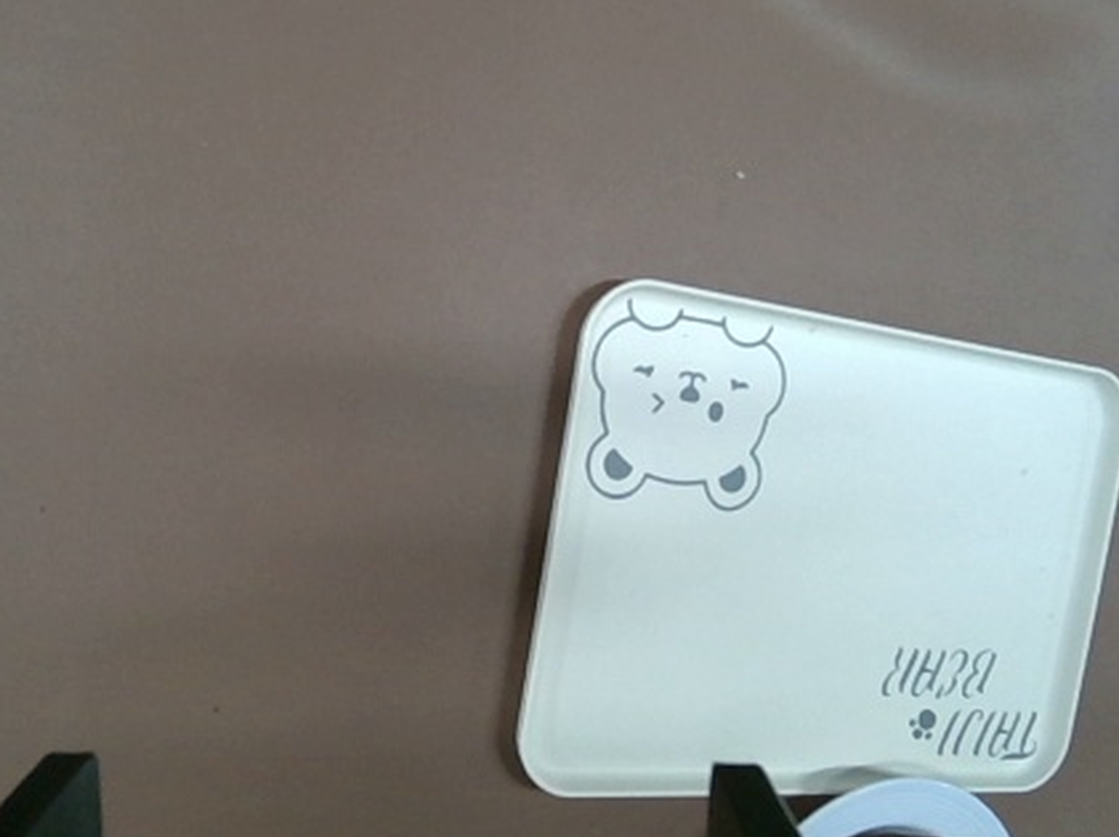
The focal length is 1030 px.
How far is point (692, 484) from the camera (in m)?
0.543
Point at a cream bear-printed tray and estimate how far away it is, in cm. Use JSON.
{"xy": [825, 559], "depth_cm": 57.6}
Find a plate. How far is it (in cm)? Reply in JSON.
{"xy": [915, 806], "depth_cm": 57.9}
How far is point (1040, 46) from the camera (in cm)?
59.3
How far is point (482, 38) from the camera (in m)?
0.484
